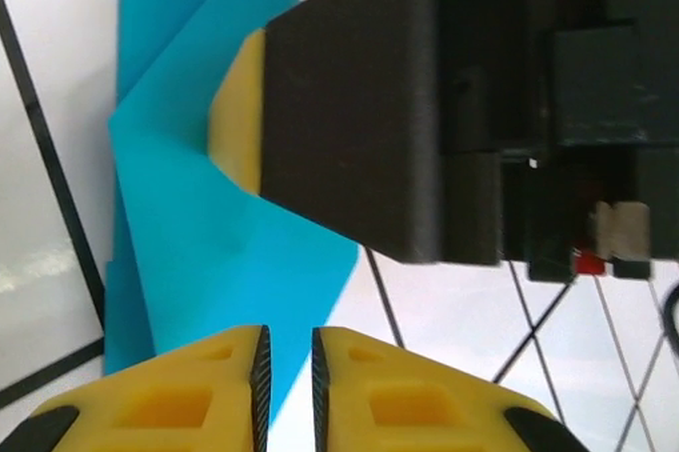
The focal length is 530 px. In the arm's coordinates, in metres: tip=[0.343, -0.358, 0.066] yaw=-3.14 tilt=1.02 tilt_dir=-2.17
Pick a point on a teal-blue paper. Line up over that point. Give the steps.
Teal-blue paper: pixel (226, 260)
Going straight down, the gripper lands at: (143, 343)
Gap right in the picture ≈ 0.024 m
Gap up in the picture ≈ 0.023 m
Picture right, in the arm's axes = (cos(yaw), sin(yaw)) = (cos(-3.14), sin(-3.14)) = (-1.000, -0.002)
Picture up, in the arm's axes = (-sin(yaw), cos(yaw)) = (0.002, -1.000)
Move = gap right × picture right + gap up × picture up = 0.024 × (-1.000, -0.002) + 0.023 × (0.002, -1.000) = (-0.024, -0.023) m
Target = tip + move = (0.343, -0.358) + (-0.024, -0.023) = (0.319, -0.381) m
Distance to move = √((-0.024)² + (-0.023)²) = 0.033 m
Lined up before moving (within 0.02 m)? 0.033 ≥ 0.02, so no
